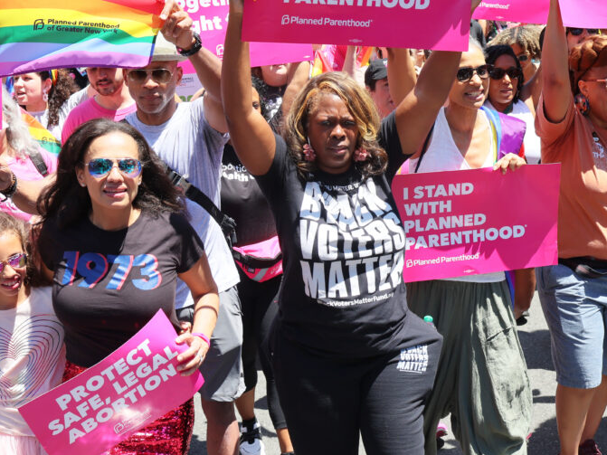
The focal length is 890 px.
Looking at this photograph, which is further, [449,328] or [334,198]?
[449,328]

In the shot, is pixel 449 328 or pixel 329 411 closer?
pixel 329 411

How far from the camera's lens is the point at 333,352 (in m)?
2.96

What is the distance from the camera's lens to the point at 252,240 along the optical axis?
13.5ft

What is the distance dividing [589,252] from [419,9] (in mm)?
1363

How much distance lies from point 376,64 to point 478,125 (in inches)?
40.3

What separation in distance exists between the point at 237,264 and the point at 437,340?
1.29 m

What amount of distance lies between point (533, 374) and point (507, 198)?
196 centimetres

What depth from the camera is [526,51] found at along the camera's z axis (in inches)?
226

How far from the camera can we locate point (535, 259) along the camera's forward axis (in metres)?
3.69

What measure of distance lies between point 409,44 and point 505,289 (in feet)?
3.81

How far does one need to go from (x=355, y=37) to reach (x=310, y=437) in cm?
139

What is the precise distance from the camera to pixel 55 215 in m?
3.17

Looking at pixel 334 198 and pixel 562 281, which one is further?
pixel 562 281

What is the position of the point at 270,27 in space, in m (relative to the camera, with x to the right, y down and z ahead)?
(-0.11, -0.66, 2.97)

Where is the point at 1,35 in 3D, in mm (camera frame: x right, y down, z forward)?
(-1066, -680, 3258)

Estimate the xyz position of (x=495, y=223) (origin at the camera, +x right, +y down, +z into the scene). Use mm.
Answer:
(802, -15, 3688)

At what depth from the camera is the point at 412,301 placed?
3731 millimetres

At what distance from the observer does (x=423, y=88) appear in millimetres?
3086

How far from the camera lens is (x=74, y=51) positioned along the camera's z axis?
3.34 m

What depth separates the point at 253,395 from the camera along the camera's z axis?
4590 mm
